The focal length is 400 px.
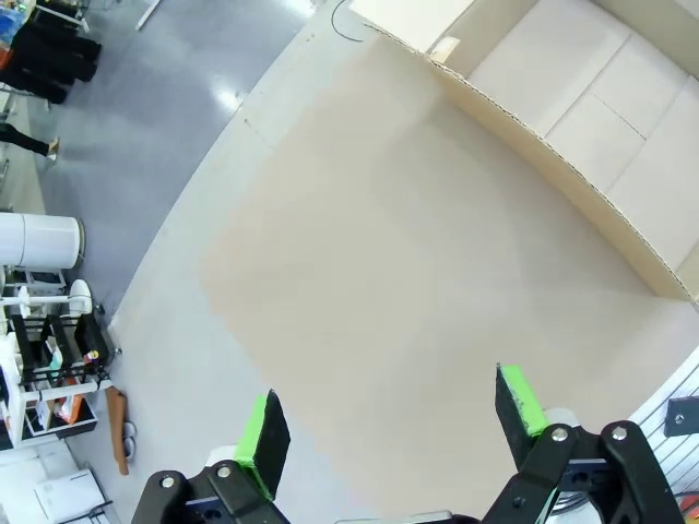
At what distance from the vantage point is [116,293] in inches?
88.53

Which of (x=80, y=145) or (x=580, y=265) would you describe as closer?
(x=580, y=265)

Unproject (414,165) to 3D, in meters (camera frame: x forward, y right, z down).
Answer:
(0.477, 0.084, -0.125)

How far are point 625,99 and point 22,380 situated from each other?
2.73 m

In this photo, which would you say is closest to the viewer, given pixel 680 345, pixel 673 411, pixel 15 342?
pixel 680 345

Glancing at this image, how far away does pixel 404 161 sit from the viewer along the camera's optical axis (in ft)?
1.58

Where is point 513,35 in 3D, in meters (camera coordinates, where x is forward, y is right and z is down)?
(0.415, 0.214, -0.295)

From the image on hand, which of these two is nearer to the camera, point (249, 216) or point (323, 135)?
point (323, 135)

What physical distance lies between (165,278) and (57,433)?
63.49 inches

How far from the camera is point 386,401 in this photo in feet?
1.60

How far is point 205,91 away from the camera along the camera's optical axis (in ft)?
6.33

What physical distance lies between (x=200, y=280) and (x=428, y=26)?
0.52m

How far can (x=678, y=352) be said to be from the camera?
1.072 feet

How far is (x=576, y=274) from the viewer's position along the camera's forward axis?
0.39 meters

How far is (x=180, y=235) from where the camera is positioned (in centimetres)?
194.9

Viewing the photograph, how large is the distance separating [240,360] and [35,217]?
195.6cm

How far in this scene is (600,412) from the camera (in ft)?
1.21

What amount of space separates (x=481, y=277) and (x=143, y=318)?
7.044ft

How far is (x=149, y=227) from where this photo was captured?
2087 millimetres

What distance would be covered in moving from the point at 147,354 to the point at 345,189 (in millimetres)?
2028

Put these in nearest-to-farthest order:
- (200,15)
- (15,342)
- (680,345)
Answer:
(680,345)
(15,342)
(200,15)

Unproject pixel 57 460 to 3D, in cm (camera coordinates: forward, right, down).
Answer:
(251.3, -256.4, 172.3)

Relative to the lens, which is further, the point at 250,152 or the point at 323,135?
the point at 250,152
